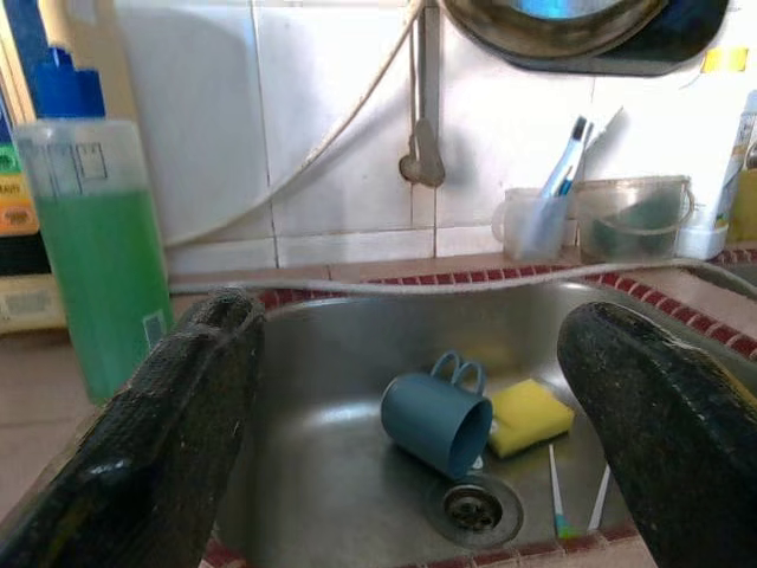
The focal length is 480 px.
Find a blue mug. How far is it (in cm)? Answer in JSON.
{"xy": [438, 417], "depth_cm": 44.0}
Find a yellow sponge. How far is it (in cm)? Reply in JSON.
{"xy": [530, 414], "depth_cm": 50.1}
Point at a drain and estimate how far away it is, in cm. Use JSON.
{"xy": [478, 507], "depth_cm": 42.7}
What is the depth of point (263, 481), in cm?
41.8
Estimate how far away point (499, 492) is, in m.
0.439
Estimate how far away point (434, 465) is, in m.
0.441
